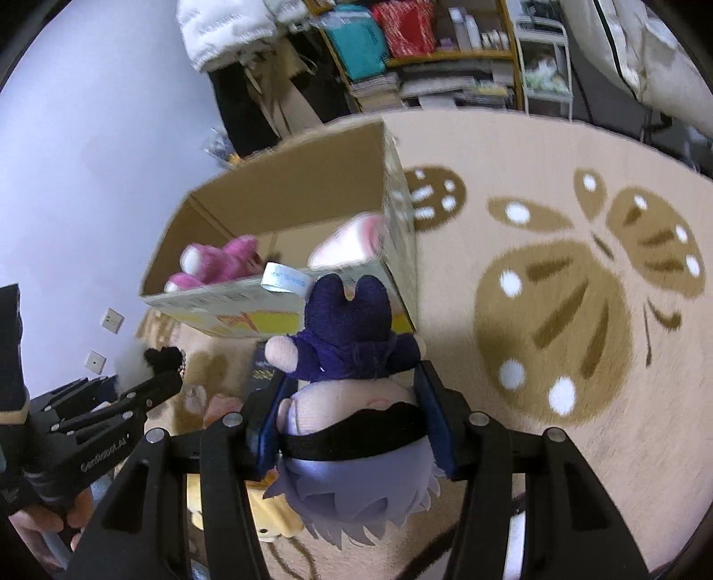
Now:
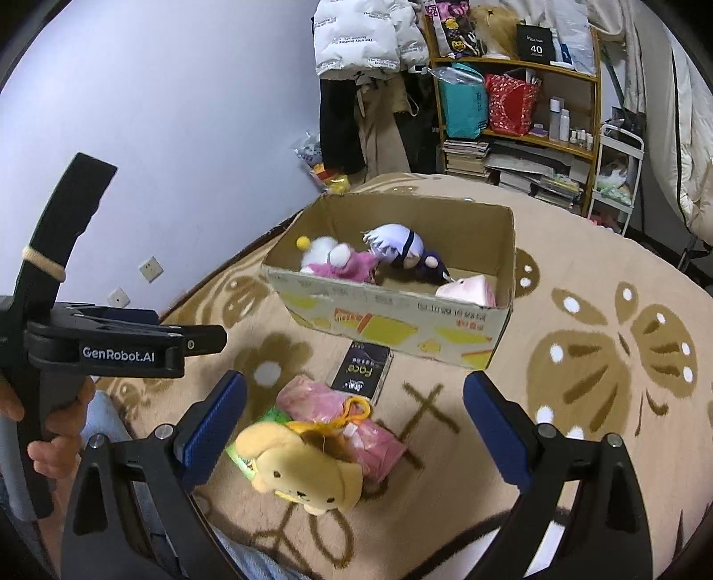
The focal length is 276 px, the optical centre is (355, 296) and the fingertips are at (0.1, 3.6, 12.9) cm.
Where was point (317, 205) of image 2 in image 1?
[185, 209]
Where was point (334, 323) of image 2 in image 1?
[230, 328]
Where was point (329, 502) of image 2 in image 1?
[263, 532]
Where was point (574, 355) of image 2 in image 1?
[537, 279]
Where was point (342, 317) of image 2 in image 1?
[229, 322]
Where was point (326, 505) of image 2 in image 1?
[265, 534]
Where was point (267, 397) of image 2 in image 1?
[201, 424]
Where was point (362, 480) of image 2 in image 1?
[290, 507]
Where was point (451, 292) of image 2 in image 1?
[323, 252]
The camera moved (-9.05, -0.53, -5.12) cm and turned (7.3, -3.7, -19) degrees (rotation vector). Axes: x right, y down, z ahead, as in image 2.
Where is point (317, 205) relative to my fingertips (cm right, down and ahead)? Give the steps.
Same point in image 1: (185, 209)
Lens distortion: too large to triangulate
Estimated depth ≈ 33.9 cm
Right of the camera ≈ -4.8 cm
Down from the camera ≈ -11.7 cm
Offset = (right, down, depth) − fingertips = (-4.8, -11.7, 33.9) − (0.1, 3.6, 12.9) = (-4.9, -15.3, 21.0) cm
Between the fingers? no
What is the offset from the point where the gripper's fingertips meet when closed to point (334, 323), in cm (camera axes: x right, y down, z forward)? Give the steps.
Same point in image 1: (230, 328)
Lens distortion: too large to triangulate
Estimated depth ≈ 30.1 cm
Right of the camera = (x − centre x) × depth / focal length = (334 − 355) × 30.1 / 276 = -2.3 cm
Down from the camera = (y − centre y) × depth / focal length = (323 − 296) × 30.1 / 276 = 2.9 cm
Offset = (right, down, depth) − fingertips = (-2.3, 2.9, 30.1) − (0.1, 3.6, 12.9) = (-2.4, -0.7, 17.2) cm
Between the fingers? no
